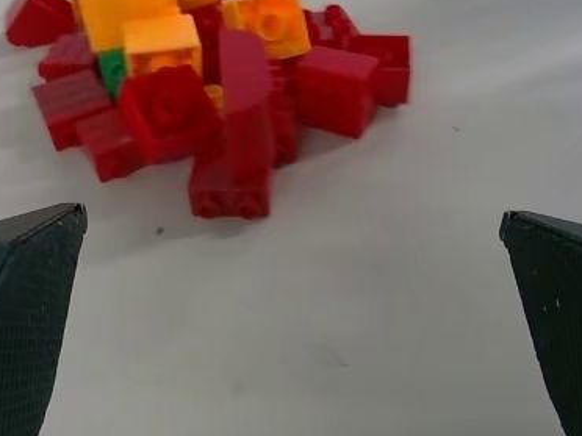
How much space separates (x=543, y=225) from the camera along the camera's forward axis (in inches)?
3.57

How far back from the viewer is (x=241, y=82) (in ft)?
0.701

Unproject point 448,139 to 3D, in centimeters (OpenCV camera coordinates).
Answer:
(6.2, -3.1, 24.8)

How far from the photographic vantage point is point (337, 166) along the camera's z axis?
0.242m

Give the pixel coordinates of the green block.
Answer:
[113,69]

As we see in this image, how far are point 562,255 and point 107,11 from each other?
0.749 feet

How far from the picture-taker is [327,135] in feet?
0.845

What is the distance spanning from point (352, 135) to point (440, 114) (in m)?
0.040

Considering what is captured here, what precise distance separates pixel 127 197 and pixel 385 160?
0.333 feet

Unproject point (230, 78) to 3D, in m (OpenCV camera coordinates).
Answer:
(-0.021, -0.049, 0.216)

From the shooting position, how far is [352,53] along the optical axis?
0.250 metres

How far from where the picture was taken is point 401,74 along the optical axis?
0.821 ft

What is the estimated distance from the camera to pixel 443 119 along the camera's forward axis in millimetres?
258

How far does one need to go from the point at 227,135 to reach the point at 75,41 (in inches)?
5.45

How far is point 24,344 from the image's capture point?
2.88 inches

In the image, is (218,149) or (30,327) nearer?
(30,327)

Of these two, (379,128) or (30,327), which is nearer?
(30,327)
